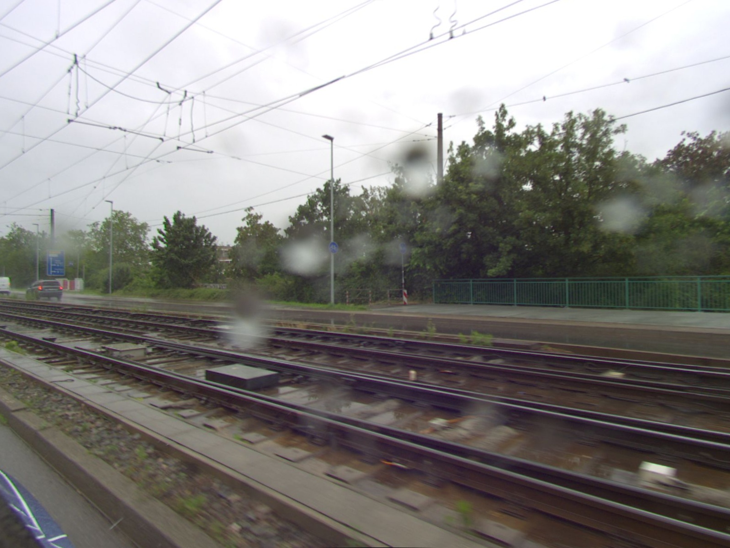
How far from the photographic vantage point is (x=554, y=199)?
65.6 feet

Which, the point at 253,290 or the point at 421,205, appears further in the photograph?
the point at 253,290

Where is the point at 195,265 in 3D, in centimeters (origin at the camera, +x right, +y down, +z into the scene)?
(-1264, -65, 3447)

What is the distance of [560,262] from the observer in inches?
814

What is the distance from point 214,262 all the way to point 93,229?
56.6 metres

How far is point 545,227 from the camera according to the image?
19.0 m

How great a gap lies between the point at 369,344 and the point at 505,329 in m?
5.48

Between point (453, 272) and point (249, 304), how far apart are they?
13817 mm

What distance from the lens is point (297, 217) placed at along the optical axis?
3620 cm

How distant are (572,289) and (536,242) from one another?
14.1 ft

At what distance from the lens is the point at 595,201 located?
21.8m

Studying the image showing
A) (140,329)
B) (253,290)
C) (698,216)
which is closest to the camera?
(140,329)

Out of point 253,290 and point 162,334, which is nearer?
point 162,334

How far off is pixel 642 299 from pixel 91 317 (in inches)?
1021

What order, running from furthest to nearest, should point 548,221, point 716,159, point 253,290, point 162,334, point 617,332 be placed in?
1. point 253,290
2. point 716,159
3. point 548,221
4. point 162,334
5. point 617,332

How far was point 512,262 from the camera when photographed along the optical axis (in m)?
20.7

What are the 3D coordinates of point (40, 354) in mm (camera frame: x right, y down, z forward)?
(-6549, 1574, 9445)

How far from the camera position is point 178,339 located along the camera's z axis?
11.6 meters

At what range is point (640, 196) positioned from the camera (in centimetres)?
1978

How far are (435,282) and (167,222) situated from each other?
2147 cm

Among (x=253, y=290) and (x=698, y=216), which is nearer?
(x=698, y=216)

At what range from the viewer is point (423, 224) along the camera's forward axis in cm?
2576

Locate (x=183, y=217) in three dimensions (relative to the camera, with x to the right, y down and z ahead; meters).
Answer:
(-14.07, -4.27, 35.85)
